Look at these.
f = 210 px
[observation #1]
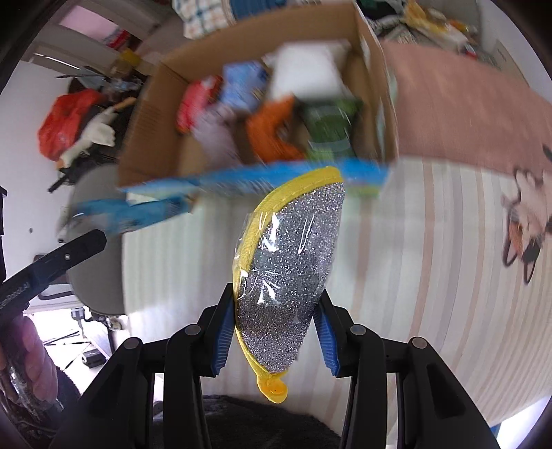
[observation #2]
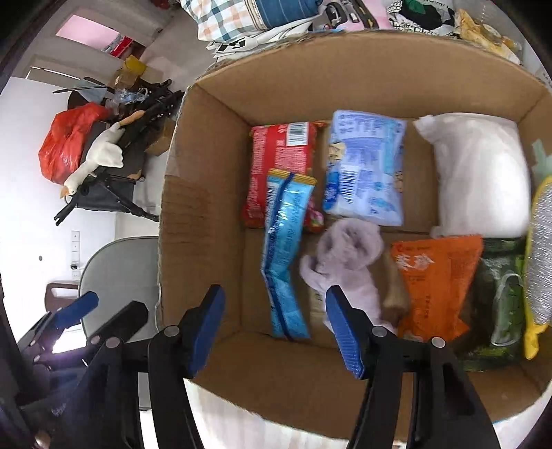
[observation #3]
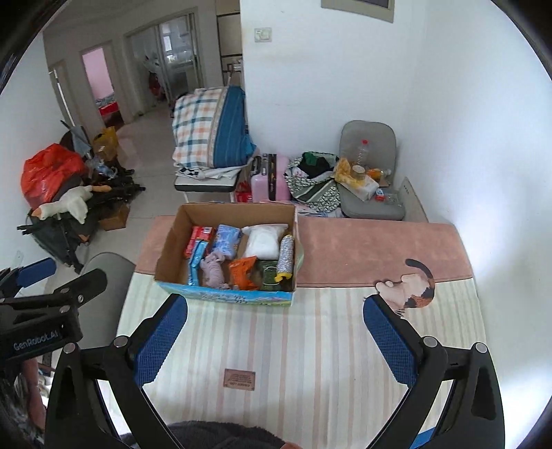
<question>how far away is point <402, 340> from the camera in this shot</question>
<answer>6.9 centimeters</answer>
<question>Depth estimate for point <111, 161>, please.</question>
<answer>155.4 centimeters</answer>
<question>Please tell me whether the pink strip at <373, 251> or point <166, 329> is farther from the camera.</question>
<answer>the pink strip at <373, 251></answer>
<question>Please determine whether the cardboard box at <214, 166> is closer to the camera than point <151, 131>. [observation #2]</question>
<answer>yes</answer>
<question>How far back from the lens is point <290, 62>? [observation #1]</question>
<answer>19.8 centimeters</answer>
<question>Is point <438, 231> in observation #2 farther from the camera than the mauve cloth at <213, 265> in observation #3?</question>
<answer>no</answer>
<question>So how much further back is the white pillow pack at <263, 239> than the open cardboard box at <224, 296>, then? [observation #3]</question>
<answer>9.8 centimeters</answer>
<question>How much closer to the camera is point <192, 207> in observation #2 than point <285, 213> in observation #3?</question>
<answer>42.4 centimeters</answer>
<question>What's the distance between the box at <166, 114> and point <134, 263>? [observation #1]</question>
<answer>29.9 centimeters</answer>
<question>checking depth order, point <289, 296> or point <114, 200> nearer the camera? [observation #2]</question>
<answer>point <289, 296></answer>
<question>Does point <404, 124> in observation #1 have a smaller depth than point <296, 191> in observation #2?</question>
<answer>no</answer>
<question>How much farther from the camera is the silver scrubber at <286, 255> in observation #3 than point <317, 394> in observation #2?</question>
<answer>38.7 centimeters</answer>
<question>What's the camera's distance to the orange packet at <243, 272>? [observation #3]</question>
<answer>50.9 centimeters</answer>
